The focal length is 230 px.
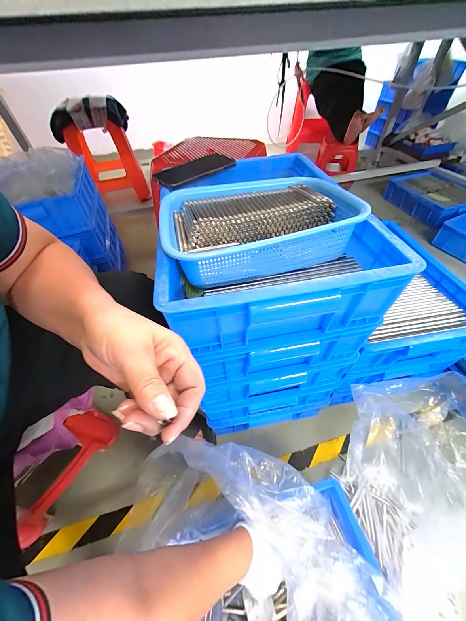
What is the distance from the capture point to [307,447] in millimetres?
598

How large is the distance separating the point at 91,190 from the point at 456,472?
136.3cm

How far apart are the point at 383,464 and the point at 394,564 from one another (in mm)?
166

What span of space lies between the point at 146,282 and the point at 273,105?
176.8 centimetres

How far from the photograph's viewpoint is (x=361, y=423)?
544 mm

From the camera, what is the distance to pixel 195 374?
7.58 inches

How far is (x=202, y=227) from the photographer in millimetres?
345

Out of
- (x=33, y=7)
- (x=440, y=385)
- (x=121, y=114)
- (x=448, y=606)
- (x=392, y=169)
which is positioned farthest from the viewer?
(x=392, y=169)

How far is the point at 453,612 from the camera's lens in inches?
15.91

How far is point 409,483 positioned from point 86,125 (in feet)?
5.866

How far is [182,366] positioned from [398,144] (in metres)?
2.254

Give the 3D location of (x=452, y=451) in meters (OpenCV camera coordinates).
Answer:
(0.524, 0.337, 0.557)

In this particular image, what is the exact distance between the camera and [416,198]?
1.235 metres

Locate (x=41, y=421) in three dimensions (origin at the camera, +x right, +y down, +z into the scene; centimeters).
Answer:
(-34.6, 20.0, 42.2)

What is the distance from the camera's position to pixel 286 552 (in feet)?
0.859

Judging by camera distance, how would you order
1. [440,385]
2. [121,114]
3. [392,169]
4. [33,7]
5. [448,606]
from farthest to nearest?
[392,169]
[121,114]
[440,385]
[448,606]
[33,7]

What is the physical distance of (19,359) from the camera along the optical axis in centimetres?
30.3

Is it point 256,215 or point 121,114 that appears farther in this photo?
point 121,114

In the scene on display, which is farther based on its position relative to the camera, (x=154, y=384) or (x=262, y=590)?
(x=262, y=590)

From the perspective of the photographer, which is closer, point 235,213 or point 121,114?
point 235,213

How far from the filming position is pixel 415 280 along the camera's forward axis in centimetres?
57.4

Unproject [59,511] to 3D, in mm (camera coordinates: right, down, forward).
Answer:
(-391, 451, 525)

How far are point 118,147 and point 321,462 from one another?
158.7 cm
